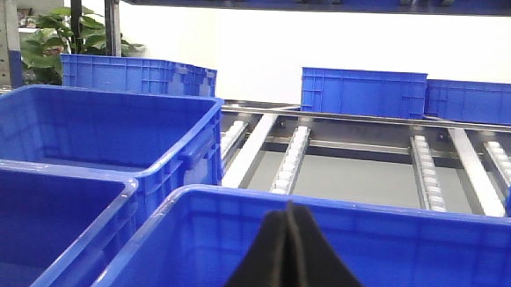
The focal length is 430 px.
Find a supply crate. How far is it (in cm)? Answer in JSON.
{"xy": [65, 224], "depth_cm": 57.5}
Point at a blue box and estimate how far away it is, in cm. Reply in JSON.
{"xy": [383, 93], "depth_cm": 148.2}
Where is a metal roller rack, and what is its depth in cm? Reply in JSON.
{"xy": [354, 135], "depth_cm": 116.3}
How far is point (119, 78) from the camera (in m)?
1.683
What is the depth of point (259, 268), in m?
0.083
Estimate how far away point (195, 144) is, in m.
0.685
